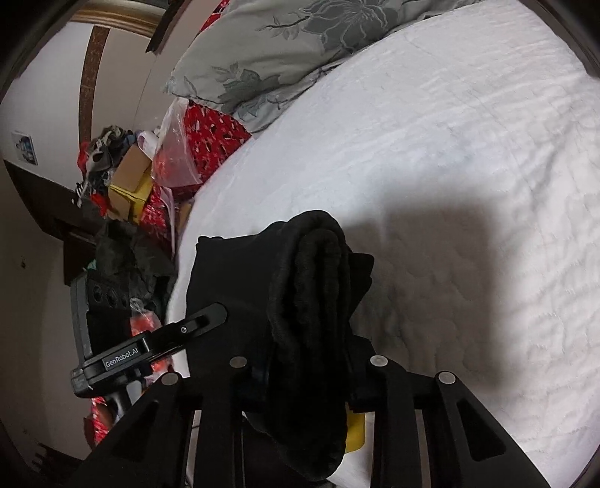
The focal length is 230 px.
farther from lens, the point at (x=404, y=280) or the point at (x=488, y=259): the point at (x=404, y=280)
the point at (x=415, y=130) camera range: 6 inches
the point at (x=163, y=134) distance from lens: 24 inches
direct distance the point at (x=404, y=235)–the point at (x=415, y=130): 4 inches
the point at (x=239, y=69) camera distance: 12 inches
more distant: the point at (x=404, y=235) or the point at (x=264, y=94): the point at (x=264, y=94)
